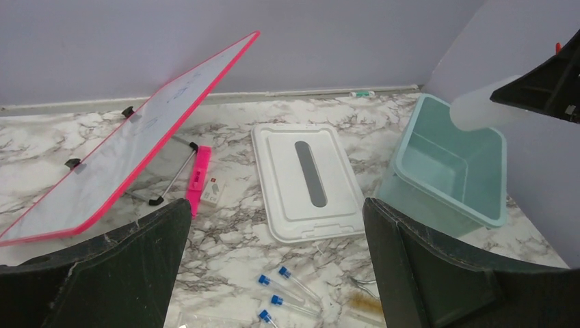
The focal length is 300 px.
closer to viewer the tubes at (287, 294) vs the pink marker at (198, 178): the tubes
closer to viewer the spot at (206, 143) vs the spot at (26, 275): the spot at (26, 275)
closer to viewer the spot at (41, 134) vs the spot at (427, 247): the spot at (427, 247)
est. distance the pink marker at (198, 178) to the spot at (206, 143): 0.100m
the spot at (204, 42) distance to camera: 0.611m
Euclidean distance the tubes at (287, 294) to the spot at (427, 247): 0.445m
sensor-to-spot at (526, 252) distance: 0.666m
